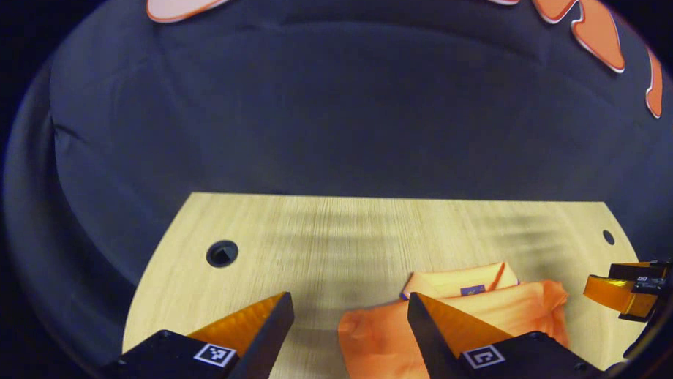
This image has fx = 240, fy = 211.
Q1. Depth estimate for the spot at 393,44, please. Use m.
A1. 0.225 m.

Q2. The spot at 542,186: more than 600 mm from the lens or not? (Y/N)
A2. N.

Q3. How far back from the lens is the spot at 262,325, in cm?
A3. 9.6 cm.

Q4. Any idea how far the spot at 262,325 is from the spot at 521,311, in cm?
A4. 33.2 cm.

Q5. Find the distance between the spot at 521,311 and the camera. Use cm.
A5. 20.4 cm.

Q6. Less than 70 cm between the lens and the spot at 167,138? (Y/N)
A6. Y.

